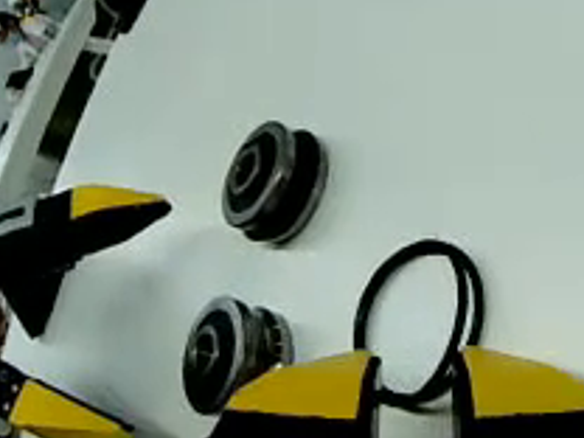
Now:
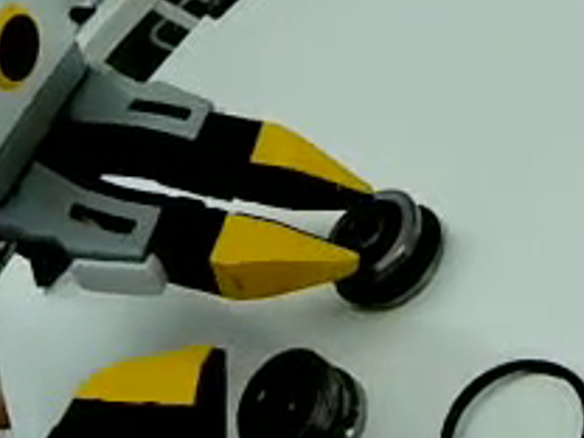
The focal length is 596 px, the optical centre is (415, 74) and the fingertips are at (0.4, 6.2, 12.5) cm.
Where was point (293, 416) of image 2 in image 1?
[221, 364]
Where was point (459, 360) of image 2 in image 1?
[357, 264]
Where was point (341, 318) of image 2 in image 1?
[251, 257]
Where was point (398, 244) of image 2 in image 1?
[276, 172]
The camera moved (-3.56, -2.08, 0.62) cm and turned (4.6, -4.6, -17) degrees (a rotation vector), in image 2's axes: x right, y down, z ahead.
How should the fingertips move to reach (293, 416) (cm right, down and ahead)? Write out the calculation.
In image 1: (221, 364)
Lens distortion: too large to triangulate
Depth ≈ 15.4 cm
Right of the camera ≈ -3.7 cm
Down from the camera ≈ 10.2 cm
From the fingertips = (right, down, depth) - fingertips = (-3.7, 10.2, 15.4) - (0.4, 6.2, 12.5) = (-4.1, 4.0, 2.9) cm
Is that point where the fingertips would close? no
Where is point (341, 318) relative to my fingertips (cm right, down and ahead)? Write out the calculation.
In image 1: (251, 257)
Lens distortion: too large to triangulate
Depth ≈ 20.4 cm
Right of the camera ≈ -2.7 cm
Down from the camera ≈ 8.9 cm
From the fingertips = (right, down, depth) - fingertips = (-2.7, 8.9, 20.4) - (0.4, 6.2, 12.5) = (-3.1, 2.7, 7.9) cm
Is that point where the fingertips would close? no
